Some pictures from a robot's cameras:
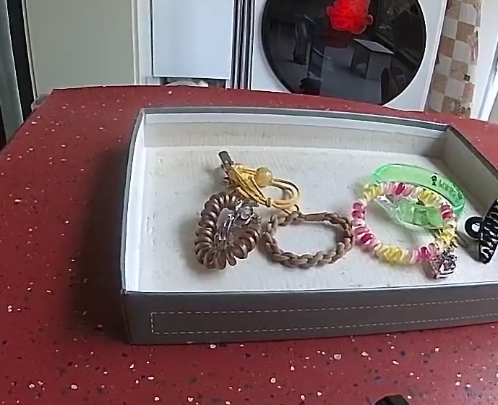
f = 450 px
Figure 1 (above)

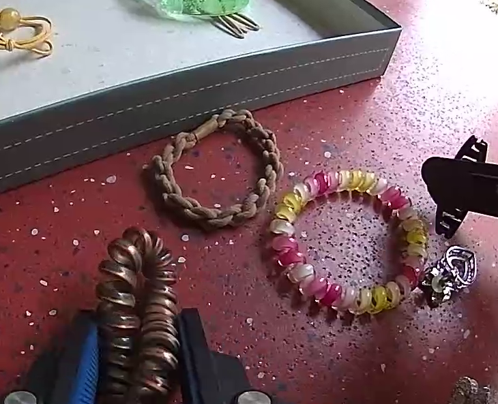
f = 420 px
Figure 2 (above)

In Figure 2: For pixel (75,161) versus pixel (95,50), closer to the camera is pixel (75,161).
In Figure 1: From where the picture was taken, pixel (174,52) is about 126.8 centimeters away.
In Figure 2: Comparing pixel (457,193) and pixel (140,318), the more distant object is pixel (457,193).
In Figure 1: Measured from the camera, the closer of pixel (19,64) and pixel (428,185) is pixel (428,185).
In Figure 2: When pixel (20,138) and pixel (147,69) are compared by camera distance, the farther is pixel (147,69).
